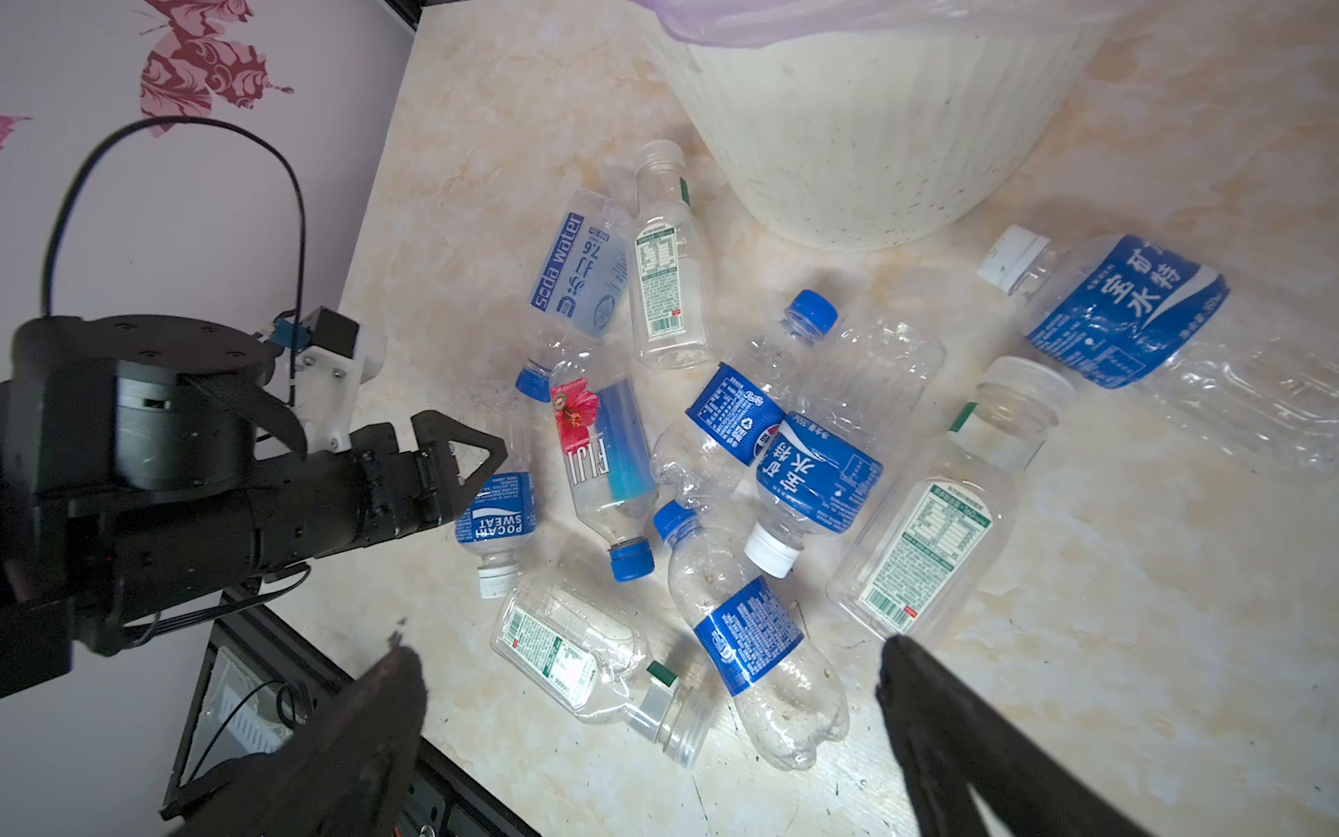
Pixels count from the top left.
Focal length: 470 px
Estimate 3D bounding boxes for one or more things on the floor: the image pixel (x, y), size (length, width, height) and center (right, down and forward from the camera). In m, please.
- clear plastic bottle: [789, 699], [0.152, 0.054, 0.062], [0.047, 0.114, 0.311] m
- clear plastic bottle: [822, 464], [0.155, 0.060, 0.063], [0.101, 0.019, 0.300] m
- clear plastic bottle: [706, 451], [0.153, 0.055, 0.058], [0.058, -0.011, 0.323] m
- clear plastic bottle: [586, 653], [0.155, 0.059, 0.061], [-0.041, 0.158, 0.342] m
- clear plastic bottle: [671, 261], [0.163, 0.053, 0.059], [0.009, -0.115, 0.352] m
- clear plastic bottle: [606, 460], [0.162, 0.056, 0.053], [-0.041, 0.027, 0.360] m

